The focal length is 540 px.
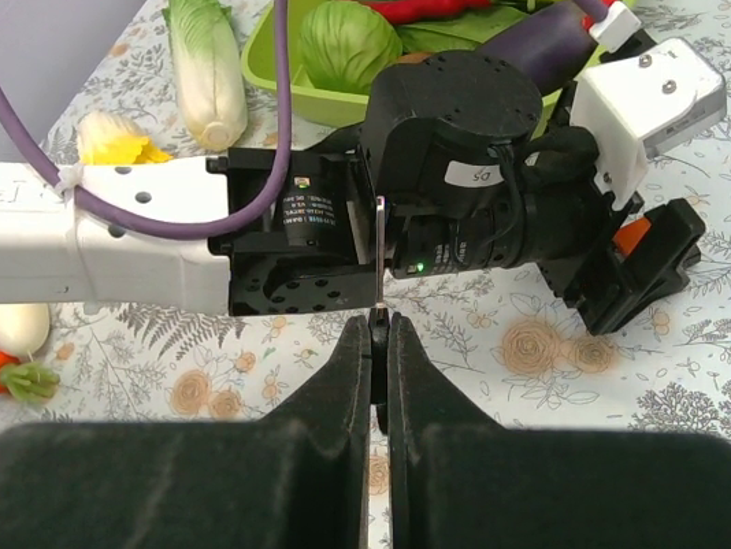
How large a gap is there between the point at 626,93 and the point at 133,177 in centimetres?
22.5

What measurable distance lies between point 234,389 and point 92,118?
0.36 m

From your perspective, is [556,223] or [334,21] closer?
[556,223]

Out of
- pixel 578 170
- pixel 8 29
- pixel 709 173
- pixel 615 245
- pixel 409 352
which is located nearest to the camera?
pixel 409 352

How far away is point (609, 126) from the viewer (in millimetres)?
244

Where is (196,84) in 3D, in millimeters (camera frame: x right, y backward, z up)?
(-177, -562, 199)

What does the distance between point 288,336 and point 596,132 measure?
0.977ft

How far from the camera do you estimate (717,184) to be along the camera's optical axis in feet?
1.24

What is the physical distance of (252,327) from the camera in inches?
18.90

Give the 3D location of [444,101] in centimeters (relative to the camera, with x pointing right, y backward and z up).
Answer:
(3.1, -20.9, 6.8)

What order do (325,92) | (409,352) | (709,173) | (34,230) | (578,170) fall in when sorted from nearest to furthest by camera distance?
1. (409,352)
2. (34,230)
3. (578,170)
4. (709,173)
5. (325,92)

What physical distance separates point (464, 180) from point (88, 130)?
0.51m

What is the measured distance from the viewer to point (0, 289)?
0.24m

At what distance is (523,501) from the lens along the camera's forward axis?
31 mm

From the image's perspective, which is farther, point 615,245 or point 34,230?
point 615,245

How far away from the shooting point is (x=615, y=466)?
3.2 centimetres

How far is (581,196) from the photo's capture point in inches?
11.15

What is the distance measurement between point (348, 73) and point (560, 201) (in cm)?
28.0

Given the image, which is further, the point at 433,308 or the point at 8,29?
the point at 8,29

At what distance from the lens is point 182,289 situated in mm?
251

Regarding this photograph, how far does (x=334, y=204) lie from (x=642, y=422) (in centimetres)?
23.8

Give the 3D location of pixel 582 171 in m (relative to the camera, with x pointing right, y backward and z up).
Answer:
(0.113, -0.274, 0.054)

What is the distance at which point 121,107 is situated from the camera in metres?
0.73
